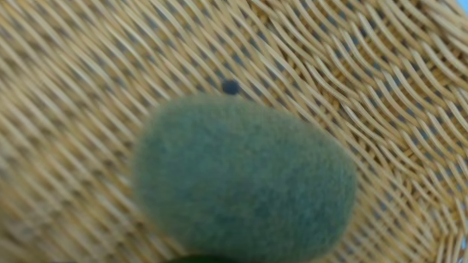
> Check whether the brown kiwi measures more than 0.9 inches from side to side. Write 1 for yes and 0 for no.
1
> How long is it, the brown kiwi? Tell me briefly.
The estimated length of the brown kiwi is 2.8 inches.
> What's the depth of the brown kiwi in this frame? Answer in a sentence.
The camera is separated from the brown kiwi by 6.1 inches.
